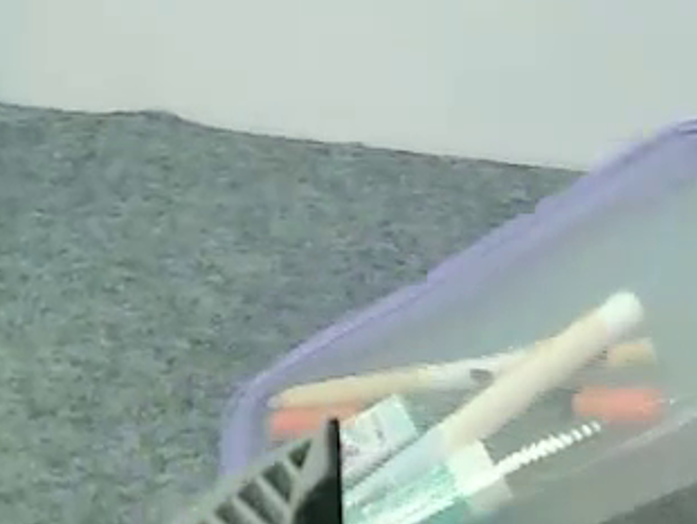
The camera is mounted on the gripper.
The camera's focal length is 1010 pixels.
[INFO] viewer distance to the spot at pixel <95, 322>: 41.4 cm
[INFO] the spot at pixel <102, 311> distance from viewpoint: 42.0 cm
[INFO] camera depth of the spot at pixel <250, 122>: 54.4 cm
[INFO] Euclidean distance the spot at pixel <367, 5> to the spot at pixel <250, 122>: 9.0 cm
[INFO] range to the spot at pixel <234, 385>: 39.5 cm
[INFO] distance from the spot at pixel <234, 385> to the spot at pixel <95, 322>: 6.4 cm
